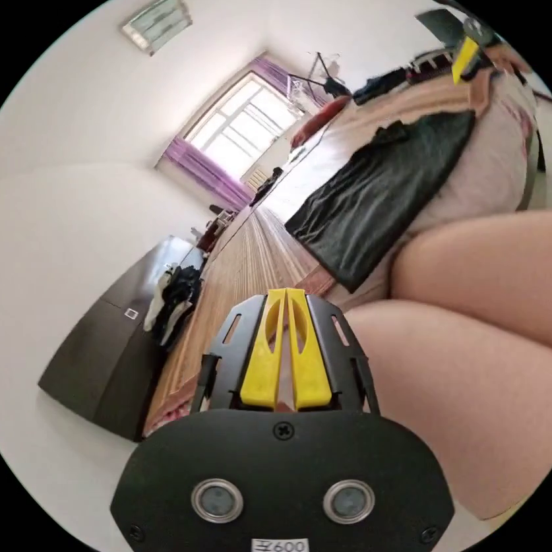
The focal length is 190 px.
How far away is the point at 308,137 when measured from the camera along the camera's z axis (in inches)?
60.89

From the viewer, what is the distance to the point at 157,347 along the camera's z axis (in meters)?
1.110

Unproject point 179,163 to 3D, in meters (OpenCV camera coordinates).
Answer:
(-2.552, -2.961, 4.050)

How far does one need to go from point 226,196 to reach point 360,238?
16.465 feet

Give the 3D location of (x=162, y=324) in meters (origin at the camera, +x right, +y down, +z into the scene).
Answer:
(-0.703, 0.288, 1.002)

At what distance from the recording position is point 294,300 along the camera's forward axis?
0.364 ft

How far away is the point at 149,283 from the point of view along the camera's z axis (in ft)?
5.160

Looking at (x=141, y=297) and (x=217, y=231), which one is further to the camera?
(x=217, y=231)

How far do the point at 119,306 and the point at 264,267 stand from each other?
1362 mm

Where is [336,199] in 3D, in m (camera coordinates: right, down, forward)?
(0.129, -0.167, 0.373)

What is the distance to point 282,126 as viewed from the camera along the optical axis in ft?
13.598

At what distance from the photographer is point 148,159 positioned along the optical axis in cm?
360.8

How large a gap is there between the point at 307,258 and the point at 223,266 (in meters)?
0.752

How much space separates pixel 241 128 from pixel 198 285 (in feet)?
16.534

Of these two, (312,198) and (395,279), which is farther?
(312,198)

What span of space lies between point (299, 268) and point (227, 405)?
0.324 metres

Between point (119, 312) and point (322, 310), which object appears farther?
point (119, 312)

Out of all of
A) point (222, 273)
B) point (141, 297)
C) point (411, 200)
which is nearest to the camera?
point (411, 200)

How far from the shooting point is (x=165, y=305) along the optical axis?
960mm

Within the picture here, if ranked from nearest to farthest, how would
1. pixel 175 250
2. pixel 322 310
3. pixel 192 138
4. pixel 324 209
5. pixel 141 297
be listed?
pixel 322 310
pixel 324 209
pixel 141 297
pixel 175 250
pixel 192 138

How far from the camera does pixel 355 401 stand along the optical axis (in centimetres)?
5.5

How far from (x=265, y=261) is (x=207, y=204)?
4.971 m

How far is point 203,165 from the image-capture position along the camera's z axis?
4200 mm
